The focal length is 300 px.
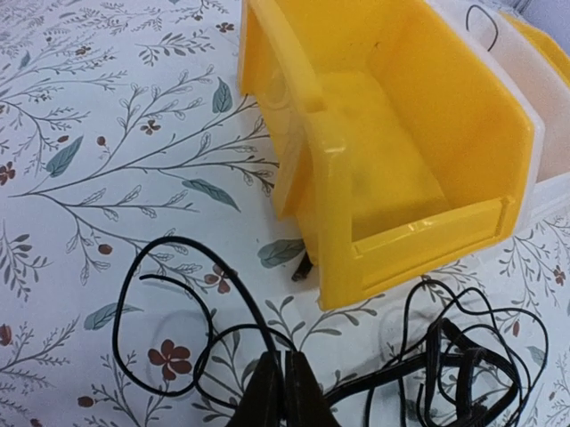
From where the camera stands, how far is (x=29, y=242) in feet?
0.424

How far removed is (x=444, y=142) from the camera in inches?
6.54

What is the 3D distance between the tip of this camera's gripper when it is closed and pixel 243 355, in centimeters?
4.0

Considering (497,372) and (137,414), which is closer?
(137,414)

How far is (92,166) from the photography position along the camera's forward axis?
0.155 metres

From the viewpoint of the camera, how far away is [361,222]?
15.9cm

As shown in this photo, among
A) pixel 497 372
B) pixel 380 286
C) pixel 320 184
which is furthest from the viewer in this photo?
pixel 497 372

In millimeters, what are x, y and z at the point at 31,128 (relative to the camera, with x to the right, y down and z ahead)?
(-178, -58, 159)

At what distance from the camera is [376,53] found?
20.6cm

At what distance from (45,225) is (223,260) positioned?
0.106 meters

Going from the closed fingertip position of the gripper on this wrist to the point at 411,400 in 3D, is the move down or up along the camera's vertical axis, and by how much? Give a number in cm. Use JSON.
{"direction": "down", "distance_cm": 4.5}

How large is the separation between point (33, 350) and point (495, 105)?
268 millimetres

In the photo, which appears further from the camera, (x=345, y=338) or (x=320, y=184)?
(x=345, y=338)

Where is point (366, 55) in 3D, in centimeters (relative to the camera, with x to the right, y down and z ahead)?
(6.5, -12.0, 21.0)

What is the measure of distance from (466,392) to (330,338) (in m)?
0.068

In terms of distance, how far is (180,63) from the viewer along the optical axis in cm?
20.0

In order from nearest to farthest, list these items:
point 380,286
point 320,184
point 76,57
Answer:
1. point 320,184
2. point 380,286
3. point 76,57

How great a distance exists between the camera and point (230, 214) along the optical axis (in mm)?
155

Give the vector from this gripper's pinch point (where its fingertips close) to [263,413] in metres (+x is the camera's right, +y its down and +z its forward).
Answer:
(-0.005, -0.005, -0.035)

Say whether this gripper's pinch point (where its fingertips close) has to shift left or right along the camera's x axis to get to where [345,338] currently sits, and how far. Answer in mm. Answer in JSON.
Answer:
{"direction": "right", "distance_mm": 30}

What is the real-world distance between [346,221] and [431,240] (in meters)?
0.051

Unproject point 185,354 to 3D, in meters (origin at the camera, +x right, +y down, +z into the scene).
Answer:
(-0.044, 0.066, 0.122)

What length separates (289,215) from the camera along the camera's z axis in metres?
0.149

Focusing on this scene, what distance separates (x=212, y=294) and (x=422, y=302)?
11.0cm

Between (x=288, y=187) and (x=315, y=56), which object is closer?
(x=288, y=187)

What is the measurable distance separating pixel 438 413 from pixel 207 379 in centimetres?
12.1

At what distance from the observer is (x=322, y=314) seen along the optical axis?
0.139 metres
